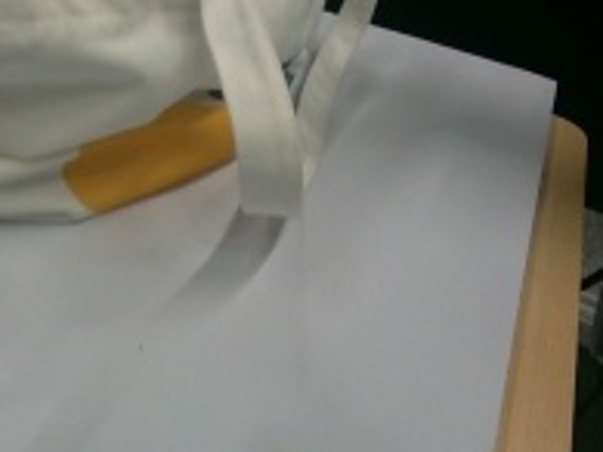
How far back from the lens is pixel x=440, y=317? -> That's 0.307 m.
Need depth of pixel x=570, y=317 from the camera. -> 0.339 m, roughly.
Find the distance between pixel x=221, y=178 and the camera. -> Roughly 0.349 m from the viewpoint.
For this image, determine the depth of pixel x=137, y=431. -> Depth: 0.225 m.
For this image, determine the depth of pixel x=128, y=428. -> Roughly 0.225 m.
